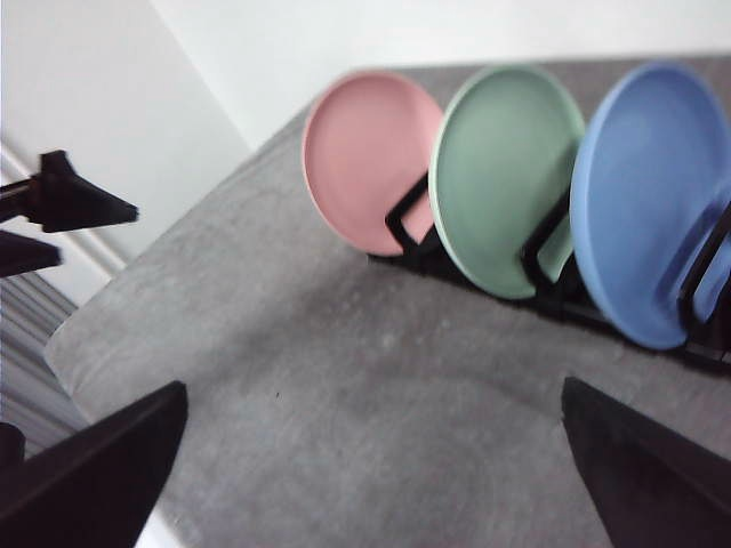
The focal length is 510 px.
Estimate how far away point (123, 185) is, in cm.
146.3
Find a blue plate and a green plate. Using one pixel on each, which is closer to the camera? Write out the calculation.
Blue plate: at (651, 183), depth ≈ 38.4 cm
Green plate: at (511, 131), depth ≈ 45.7 cm
Compare the depths: 38.4 < 45.7
Closer to the camera: blue plate
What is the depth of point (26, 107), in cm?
127.6
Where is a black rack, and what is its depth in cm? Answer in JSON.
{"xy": [562, 299], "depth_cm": 44.4}
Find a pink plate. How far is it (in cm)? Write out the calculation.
Pixel: (371, 128)
Opposite edges: (339, 234), (389, 73)
Size in pixels = √((389 - 339)² + (234 - 73)²) = 169 px
True size ≈ 18.5 cm
Distance = focal length × true size / size in pixels = 510 × 18.5 / 169 = 55.8 cm
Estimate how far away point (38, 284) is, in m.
1.408
